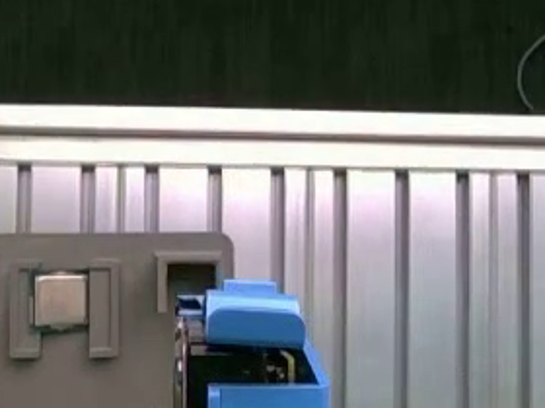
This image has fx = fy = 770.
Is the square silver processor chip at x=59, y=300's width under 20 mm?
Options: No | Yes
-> No
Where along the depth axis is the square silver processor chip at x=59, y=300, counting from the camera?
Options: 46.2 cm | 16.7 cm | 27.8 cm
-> 46.2 cm
